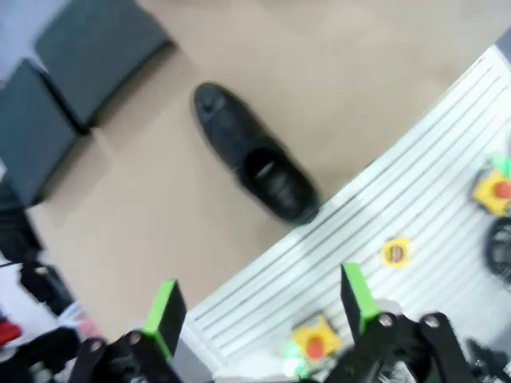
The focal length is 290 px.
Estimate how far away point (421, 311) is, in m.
0.55
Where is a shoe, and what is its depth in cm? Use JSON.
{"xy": [259, 163], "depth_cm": 39.6}
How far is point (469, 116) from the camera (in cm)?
51.2
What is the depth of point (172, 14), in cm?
47.8
